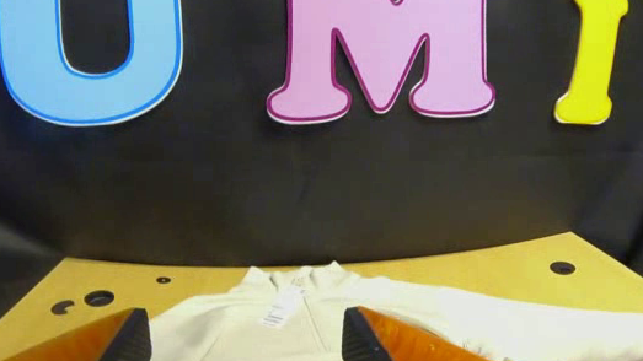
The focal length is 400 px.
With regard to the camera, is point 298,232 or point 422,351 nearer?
point 422,351

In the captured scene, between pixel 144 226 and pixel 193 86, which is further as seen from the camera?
pixel 144 226

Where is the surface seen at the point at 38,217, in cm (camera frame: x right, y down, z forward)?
(-50.2, 9.2, 57.6)

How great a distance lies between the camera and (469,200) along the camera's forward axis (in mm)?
641

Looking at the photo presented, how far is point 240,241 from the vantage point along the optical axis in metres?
0.65

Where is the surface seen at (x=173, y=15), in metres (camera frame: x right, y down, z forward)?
(-0.189, -0.247, 0.449)

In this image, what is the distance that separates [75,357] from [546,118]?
68.9cm

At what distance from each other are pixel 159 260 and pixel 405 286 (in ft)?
1.42

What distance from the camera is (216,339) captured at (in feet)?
1.62

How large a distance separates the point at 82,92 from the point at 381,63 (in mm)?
423

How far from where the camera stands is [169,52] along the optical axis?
1.533 ft

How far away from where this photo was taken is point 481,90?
1.790ft

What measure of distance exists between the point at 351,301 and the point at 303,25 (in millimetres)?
461

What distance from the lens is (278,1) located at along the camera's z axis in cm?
46.9

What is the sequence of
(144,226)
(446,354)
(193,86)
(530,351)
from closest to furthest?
(446,354) → (530,351) → (193,86) → (144,226)

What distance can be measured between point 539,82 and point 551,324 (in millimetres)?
413

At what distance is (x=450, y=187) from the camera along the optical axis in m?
0.63

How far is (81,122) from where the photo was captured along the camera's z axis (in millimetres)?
481

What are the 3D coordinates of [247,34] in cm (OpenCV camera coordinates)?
(-9.3, -21.9, 48.2)

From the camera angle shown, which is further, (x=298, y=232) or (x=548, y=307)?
(x=298, y=232)

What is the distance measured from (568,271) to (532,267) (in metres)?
0.07

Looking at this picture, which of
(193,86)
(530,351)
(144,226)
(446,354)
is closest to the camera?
(446,354)

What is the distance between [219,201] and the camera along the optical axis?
607mm
